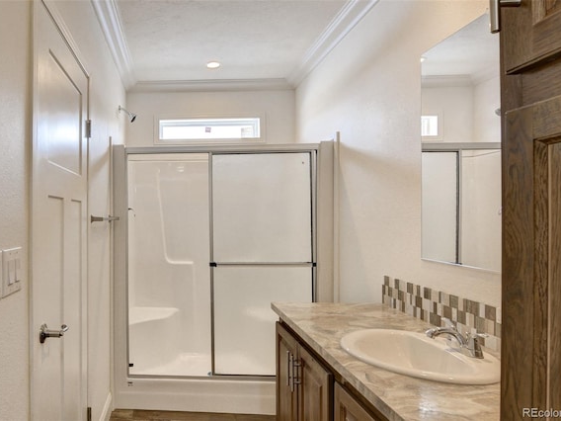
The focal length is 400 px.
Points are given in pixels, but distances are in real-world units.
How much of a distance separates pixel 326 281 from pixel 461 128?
1.54 metres

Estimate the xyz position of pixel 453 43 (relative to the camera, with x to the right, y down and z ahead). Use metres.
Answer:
(0.70, -0.67, 1.63)

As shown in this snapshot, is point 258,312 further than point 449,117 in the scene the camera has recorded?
Yes

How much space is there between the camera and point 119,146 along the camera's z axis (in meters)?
2.75

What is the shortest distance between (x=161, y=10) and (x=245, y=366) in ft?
8.03

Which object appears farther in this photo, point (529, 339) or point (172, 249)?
point (172, 249)

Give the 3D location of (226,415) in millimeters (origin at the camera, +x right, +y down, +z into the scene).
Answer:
(-372, 1414, 2745)

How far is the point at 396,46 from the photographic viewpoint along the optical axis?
205cm

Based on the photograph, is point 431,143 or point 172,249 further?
point 172,249

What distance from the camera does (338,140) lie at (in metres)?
2.79

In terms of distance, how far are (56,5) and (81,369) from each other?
1.64 metres

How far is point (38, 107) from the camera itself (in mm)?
1300

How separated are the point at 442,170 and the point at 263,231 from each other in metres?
1.46

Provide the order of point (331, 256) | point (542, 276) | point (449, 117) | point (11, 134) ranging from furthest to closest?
point (331, 256) > point (449, 117) > point (11, 134) > point (542, 276)

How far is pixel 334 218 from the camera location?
2.80m

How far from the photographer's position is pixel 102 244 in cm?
243

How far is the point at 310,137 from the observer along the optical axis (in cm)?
349

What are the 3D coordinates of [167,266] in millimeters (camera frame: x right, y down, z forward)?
(-1086, 536, 3802)

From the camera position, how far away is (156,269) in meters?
3.79

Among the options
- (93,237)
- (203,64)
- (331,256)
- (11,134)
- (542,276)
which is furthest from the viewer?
(203,64)

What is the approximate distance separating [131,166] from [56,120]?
2.11 meters

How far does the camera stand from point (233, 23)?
105 inches

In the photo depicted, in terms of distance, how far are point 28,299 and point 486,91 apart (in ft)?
5.61
